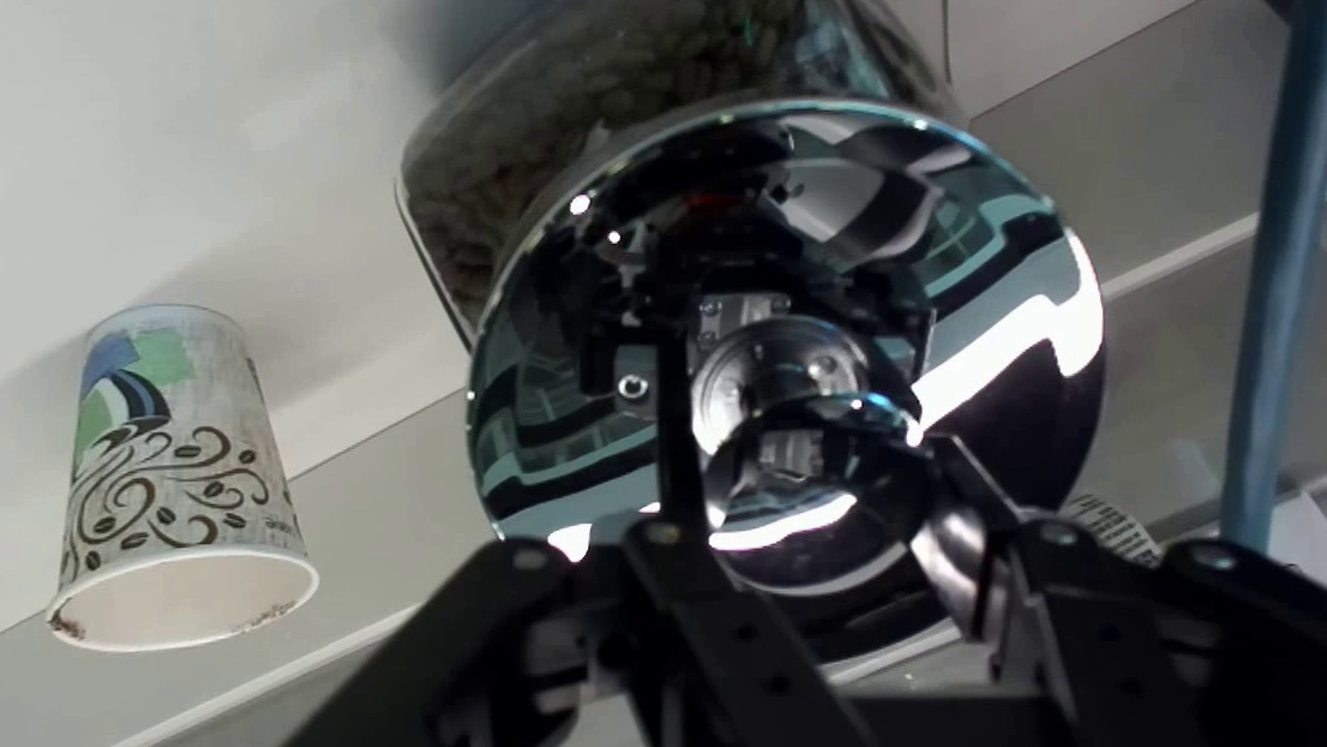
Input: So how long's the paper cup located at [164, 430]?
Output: approx. 5.1 inches
